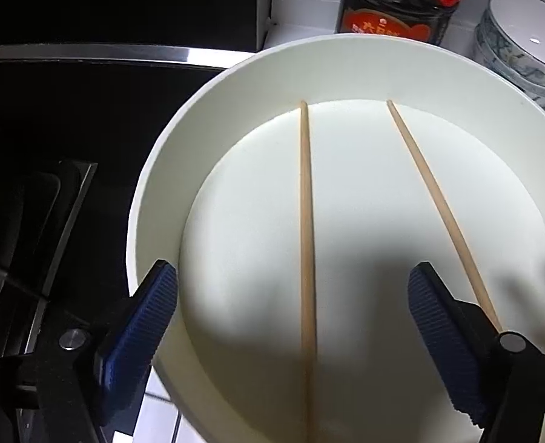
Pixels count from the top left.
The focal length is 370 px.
The camera is separated from the surface at <511, 317> by 0.200 m.
The camera is separated from the surface at <426, 411> by 0.177 m.
A string stretched from the surface at <424, 62> to the surface at <294, 48> would measure 0.100 m.
Along the camera's viewing axis, the surface at <489, 35> is 0.255 m out.
